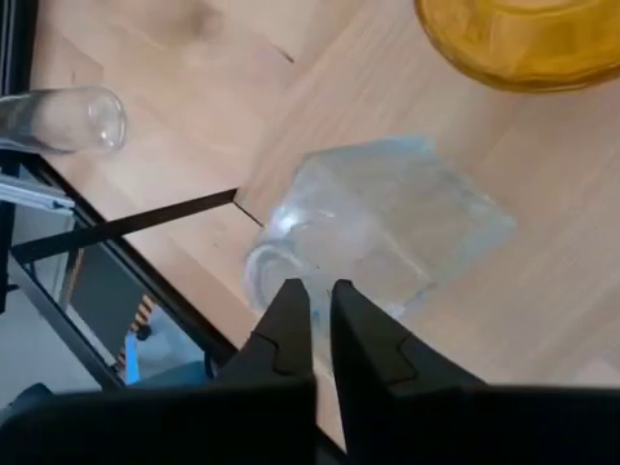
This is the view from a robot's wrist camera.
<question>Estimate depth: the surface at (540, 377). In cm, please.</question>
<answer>20.4 cm</answer>
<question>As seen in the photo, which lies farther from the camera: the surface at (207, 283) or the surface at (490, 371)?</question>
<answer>the surface at (207, 283)</answer>
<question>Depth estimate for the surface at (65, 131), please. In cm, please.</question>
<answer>35.0 cm</answer>
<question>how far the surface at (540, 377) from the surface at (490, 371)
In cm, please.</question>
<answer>2.2 cm</answer>
